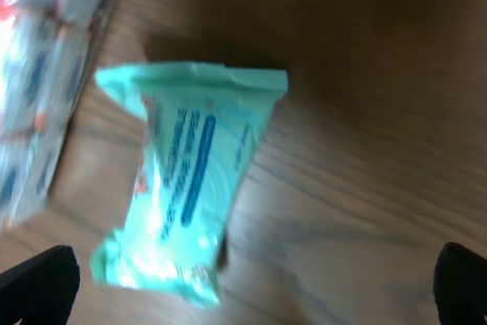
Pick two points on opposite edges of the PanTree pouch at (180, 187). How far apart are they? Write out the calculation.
Physical size: about 11.0 cm
Edge pixels: (170, 292), (193, 62)
Apparent size = sqrt((193 - 170)^2 + (292 - 62)^2) = 231 px
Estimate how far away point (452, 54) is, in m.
0.165
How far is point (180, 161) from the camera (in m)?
0.141
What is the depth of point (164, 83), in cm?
14.3
